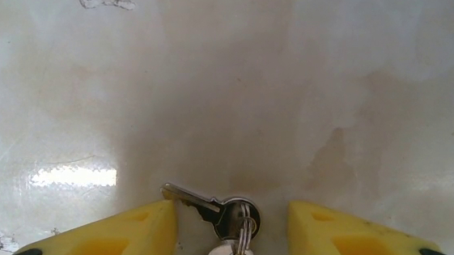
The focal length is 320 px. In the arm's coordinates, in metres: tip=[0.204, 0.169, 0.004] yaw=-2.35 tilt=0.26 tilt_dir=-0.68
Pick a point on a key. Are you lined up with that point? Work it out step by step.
Key: pixel (203, 203)
Going straight down, the gripper lands at: (231, 216)
Gap right in the image ≈ -0.008 m
Gap up in the image ≈ 0.005 m
Image right, in the arm's axes = (cos(yaw), sin(yaw)) = (cos(-2.35), sin(-2.35)) = (-0.703, -0.711)
Image up, in the arm's axes = (-sin(yaw), cos(yaw)) = (0.711, -0.703)
Move = gap right × image right + gap up × image up = -0.008 × (-0.703, -0.711) + 0.005 × (0.711, -0.703) = (0.009, 0.002) m
New position = tip + move = (0.204, 0.169) + (0.009, 0.002) = (0.213, 0.171) m
Length of the move = √(0.009² + 0.002²) = 0.009 m
Lined up (within 0.02 m)? 0.009 < 0.02, so yes
